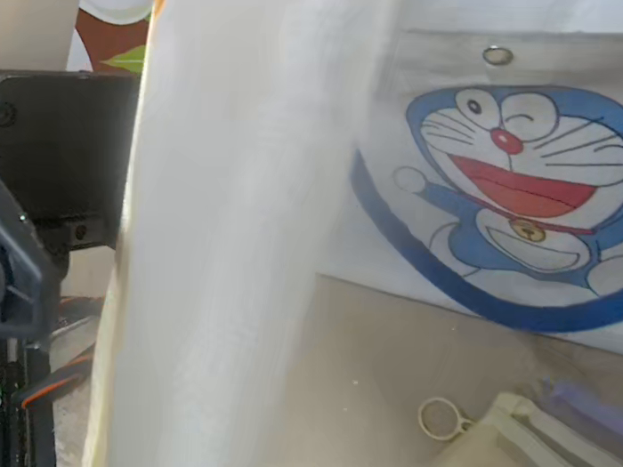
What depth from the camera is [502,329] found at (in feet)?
1.538

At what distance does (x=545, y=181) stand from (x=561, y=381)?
12.9 cm

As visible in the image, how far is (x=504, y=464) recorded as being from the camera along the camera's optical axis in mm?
408

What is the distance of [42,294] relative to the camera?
0.118 meters

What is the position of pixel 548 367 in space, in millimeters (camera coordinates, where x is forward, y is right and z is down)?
(448, 136, 76)

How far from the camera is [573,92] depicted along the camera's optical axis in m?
0.325

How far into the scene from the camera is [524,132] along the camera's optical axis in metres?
0.353

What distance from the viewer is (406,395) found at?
443mm

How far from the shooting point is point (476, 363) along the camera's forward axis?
454mm

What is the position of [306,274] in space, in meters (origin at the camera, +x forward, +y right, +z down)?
(0.082, -0.001, 0.005)

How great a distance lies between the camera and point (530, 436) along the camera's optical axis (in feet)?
1.375

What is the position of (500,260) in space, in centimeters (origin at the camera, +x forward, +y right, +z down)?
(45.4, 11.3, 1.5)

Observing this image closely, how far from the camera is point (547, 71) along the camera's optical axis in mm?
309

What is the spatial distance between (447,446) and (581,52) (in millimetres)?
229

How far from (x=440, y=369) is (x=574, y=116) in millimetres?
183
